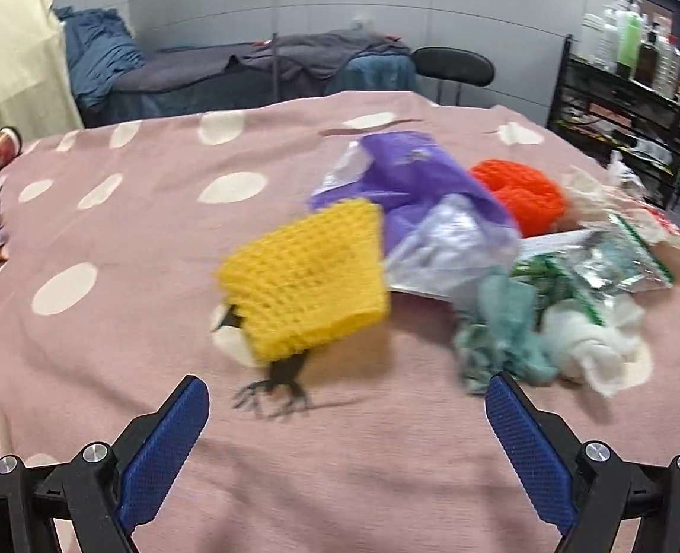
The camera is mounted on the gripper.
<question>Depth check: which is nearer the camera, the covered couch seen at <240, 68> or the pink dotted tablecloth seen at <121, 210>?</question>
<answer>The pink dotted tablecloth.</answer>
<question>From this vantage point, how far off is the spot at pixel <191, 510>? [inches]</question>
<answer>4.6 inches.</answer>
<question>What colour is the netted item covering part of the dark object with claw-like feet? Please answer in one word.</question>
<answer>Yellow</answer>
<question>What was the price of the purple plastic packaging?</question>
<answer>The photo cannot show this</answer>
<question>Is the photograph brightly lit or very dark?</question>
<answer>Brightly lit</answer>
